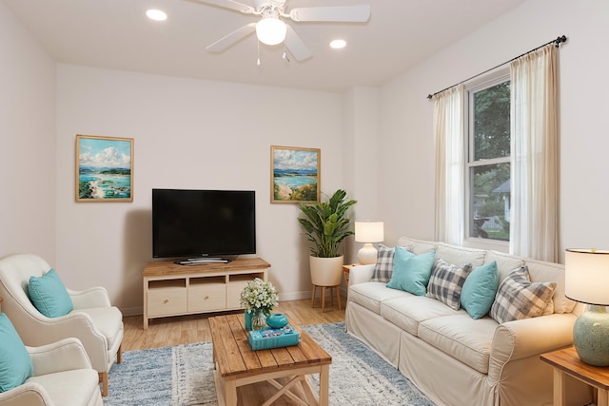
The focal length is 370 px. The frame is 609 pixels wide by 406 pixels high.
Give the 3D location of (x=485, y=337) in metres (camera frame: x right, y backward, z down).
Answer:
(1.14, -2.31, 0.84)

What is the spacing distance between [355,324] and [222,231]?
6.21 ft

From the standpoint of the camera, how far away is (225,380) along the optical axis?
2006mm

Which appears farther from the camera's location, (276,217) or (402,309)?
(276,217)

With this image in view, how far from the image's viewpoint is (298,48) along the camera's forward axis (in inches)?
109

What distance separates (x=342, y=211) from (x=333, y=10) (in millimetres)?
2857

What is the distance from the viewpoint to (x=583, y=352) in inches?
76.0

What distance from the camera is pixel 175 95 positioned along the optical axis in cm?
456

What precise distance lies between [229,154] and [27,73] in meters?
2.18

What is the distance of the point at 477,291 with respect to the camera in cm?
271

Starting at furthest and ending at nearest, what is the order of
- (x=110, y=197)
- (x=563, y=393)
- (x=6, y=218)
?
(x=110, y=197)
(x=6, y=218)
(x=563, y=393)

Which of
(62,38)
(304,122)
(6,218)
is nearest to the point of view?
(6,218)

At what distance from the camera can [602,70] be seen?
7.88 feet

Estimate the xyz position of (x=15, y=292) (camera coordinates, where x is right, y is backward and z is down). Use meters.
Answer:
(-1.91, -2.43, 0.59)

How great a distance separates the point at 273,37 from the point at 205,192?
2.54m

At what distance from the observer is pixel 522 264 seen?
2.67 m

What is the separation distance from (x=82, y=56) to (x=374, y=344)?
13.7 ft

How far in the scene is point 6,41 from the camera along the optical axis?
2.90m

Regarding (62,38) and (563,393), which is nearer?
(563,393)

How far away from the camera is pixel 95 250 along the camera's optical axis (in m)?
4.24

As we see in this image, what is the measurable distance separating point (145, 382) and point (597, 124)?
12.0 feet

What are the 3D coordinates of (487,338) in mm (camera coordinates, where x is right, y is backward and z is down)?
(1143, -2297, 843)

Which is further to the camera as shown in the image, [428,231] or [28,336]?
[428,231]
